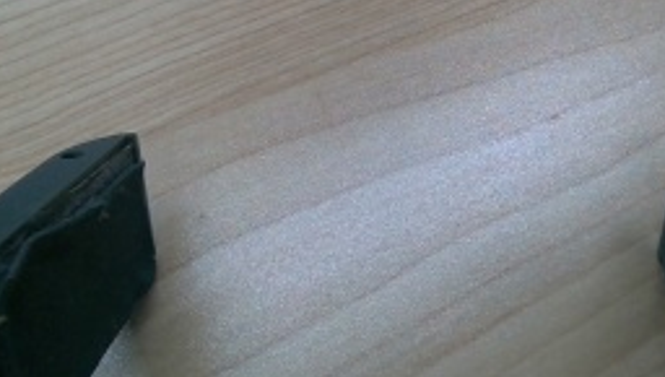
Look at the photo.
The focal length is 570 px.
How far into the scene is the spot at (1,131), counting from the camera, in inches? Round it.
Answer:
About 6 inches
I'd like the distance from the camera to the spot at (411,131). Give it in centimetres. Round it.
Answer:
About 14 centimetres
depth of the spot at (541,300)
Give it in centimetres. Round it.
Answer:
About 12 centimetres
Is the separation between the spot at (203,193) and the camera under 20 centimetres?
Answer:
Yes
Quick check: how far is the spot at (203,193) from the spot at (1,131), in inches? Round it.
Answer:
About 2 inches
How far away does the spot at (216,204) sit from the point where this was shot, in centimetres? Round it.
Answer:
About 14 centimetres
